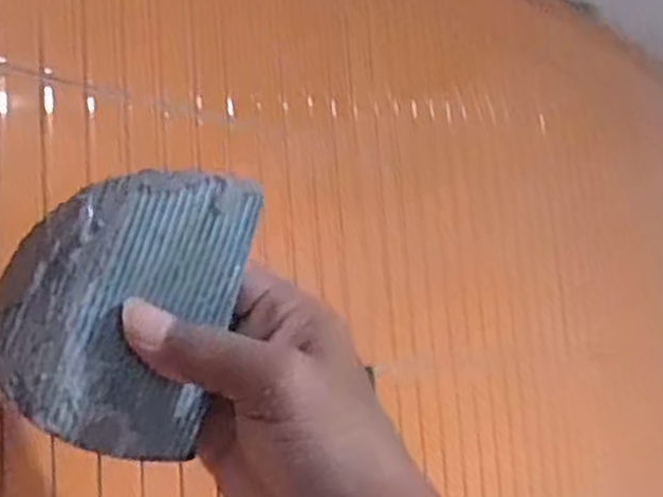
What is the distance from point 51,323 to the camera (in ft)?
0.934

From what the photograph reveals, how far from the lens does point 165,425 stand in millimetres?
304

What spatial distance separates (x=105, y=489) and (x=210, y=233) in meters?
0.164

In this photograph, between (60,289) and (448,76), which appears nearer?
(60,289)

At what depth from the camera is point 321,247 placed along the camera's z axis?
55.7 cm

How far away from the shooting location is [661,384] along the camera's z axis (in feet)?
4.160

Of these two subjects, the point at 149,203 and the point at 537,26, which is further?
the point at 537,26

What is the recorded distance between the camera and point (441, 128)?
0.710 meters

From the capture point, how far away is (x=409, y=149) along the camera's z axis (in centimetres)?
66.3

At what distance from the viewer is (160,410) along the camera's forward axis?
302 millimetres

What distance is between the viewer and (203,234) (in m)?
0.305

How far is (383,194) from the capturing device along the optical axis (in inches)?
24.56

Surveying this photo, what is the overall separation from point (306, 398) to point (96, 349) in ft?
0.252

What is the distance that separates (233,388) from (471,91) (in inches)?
21.29

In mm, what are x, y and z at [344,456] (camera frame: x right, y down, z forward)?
(4, 68, 275)

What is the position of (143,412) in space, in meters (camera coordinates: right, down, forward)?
(-0.067, 0.059, 0.299)

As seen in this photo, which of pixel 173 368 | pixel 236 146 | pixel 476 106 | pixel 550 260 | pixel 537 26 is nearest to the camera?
pixel 173 368

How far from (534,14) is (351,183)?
42.4 centimetres

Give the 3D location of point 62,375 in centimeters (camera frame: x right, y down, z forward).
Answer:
(-9.2, 4.4, 28.6)

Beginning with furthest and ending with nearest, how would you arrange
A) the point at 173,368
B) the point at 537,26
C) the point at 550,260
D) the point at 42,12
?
the point at 550,260 → the point at 537,26 → the point at 42,12 → the point at 173,368

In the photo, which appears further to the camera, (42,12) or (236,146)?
(42,12)

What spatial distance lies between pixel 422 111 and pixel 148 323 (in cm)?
44.7

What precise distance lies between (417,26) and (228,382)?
0.501m
